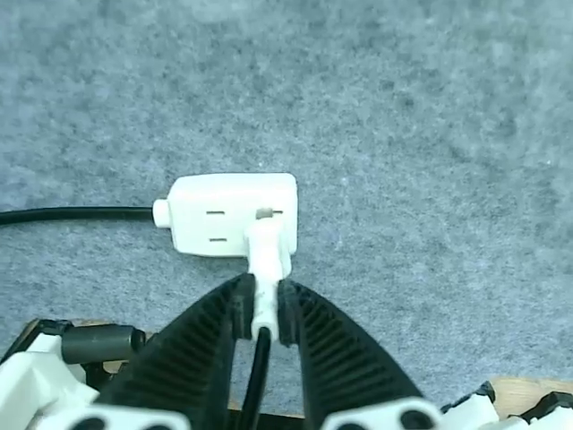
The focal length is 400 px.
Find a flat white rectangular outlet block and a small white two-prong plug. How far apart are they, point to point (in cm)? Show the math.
Flat white rectangular outlet block: pixel (228, 214), depth ≈ 15.2 cm
Small white two-prong plug: pixel (267, 255), depth ≈ 13.8 cm
Difference across the image ≈ 2.1 cm
Depth difference = 15.2 − 13.8 = 1.4 cm
Distance = √(difference across the image² + depth difference²) = √(2.1² + 1.4²) = 2.5 cm
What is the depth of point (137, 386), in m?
0.084
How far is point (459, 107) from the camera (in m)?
0.153
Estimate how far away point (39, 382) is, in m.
0.169
